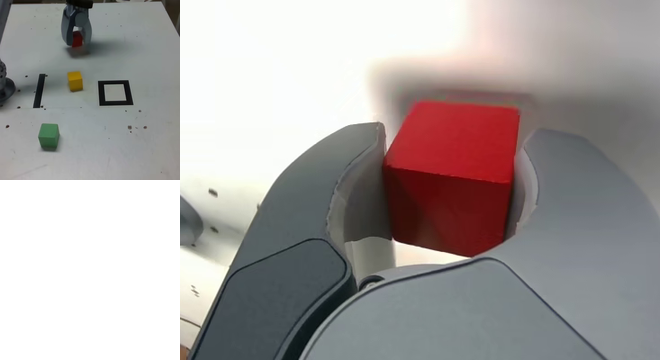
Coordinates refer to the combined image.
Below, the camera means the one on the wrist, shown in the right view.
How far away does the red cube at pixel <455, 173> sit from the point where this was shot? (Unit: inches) 3.9 in, roughly.
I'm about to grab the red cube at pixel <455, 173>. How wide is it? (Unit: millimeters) Something like 37 mm.
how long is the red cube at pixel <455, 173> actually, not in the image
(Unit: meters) It comes to about 0.053 m.
